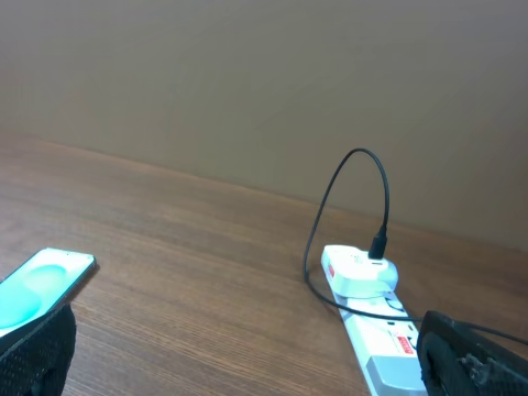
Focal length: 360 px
[request] Is the phone further left than the gripper is? Yes or no?
[reply] Yes
[request] Guess how far the phone is from the lens. Answer in centimetres.
[reply] 35.1
